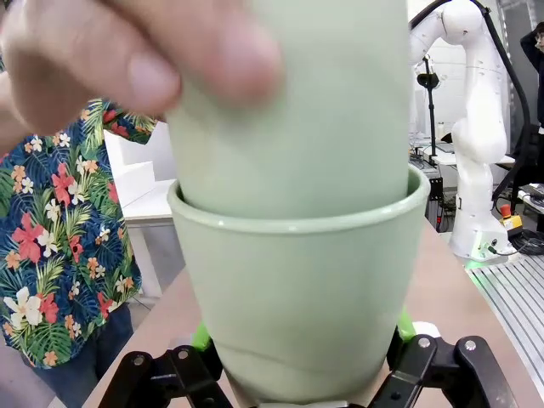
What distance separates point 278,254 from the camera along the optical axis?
0.215 ft

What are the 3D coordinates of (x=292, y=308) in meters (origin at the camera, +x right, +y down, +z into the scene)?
(0.005, 0.024, 0.071)

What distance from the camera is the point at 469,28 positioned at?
574 mm

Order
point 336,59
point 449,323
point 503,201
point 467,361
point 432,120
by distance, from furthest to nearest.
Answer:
point 503,201, point 432,120, point 449,323, point 467,361, point 336,59

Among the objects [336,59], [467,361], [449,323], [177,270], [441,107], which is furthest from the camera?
[441,107]

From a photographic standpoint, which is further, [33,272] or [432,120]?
[432,120]

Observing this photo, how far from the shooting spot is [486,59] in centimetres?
60.5

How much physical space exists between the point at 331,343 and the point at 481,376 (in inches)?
1.90

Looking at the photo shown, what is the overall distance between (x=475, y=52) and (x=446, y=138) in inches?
89.47

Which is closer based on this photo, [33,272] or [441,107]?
[33,272]

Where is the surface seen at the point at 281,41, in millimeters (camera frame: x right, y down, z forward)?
(1, -30, 50)

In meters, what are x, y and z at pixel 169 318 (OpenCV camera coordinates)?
(-0.185, 0.194, 0.505)

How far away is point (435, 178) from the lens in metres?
1.898

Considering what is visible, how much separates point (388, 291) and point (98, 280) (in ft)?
2.111

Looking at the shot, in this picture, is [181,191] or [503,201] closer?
[181,191]

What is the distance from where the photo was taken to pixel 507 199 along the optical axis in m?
2.624

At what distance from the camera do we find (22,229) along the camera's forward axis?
1.278ft

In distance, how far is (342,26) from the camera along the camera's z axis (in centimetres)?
4.8

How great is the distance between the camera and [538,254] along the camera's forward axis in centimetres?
71.0

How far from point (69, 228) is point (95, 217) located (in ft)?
0.239

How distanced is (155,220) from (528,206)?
145.9cm

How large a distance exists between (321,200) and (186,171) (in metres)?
0.032

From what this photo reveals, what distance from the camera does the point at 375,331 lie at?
82 millimetres
